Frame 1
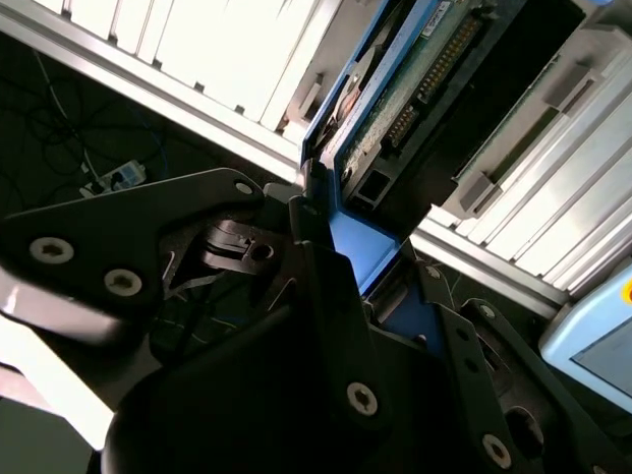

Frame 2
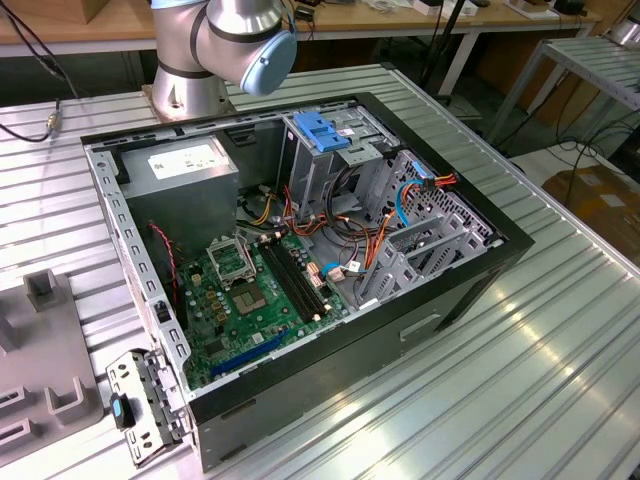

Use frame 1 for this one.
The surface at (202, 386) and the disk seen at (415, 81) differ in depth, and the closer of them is the surface at (202, 386).
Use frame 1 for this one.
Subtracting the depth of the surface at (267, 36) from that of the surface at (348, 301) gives -24 centimetres.
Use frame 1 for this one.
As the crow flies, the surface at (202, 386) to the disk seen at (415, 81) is 10 centimetres.
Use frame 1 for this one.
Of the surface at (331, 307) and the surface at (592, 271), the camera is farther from the surface at (592, 271).
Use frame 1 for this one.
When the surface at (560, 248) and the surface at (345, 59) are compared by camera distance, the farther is the surface at (560, 248).
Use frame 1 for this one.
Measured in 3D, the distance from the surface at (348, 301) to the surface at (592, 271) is 45 centimetres.
